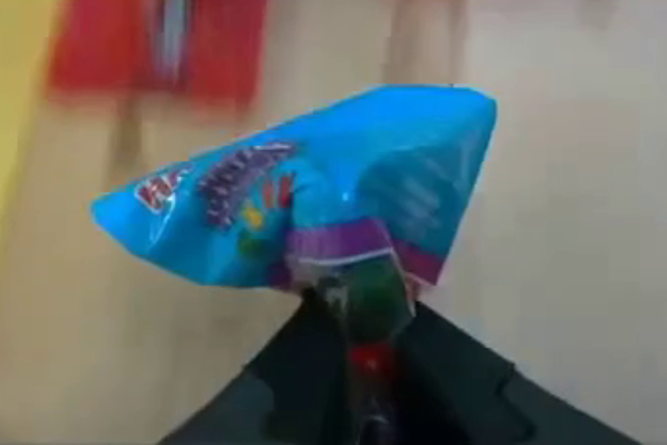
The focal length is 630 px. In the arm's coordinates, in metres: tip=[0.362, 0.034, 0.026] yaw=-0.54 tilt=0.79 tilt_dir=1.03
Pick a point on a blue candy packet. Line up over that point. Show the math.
Blue candy packet: at (308, 201)
Where the gripper would land: (361, 315)
Error right in the picture ≈ -0.009 m
Error up in the picture ≈ 0.011 m
Picture right, in the arm's axes = (cos(yaw), sin(yaw)) = (cos(-0.54), sin(-0.54)) = (0.858, -0.514)
Picture up, in the arm's axes = (-sin(yaw), cos(yaw)) = (0.514, 0.858)
Move = error right × picture right + error up × picture up = -0.009 × (0.858, -0.514) + 0.011 × (0.514, 0.858) = (-0.002, 0.014) m
Goal = tip + move = (0.362, 0.034) + (-0.002, 0.014) = (0.360, 0.048) m
Length of the move = √((-0.002)² + 0.014²) = 0.014 m
Lined up before the move (within 0.02 m)? 0.014 < 0.02, so yes
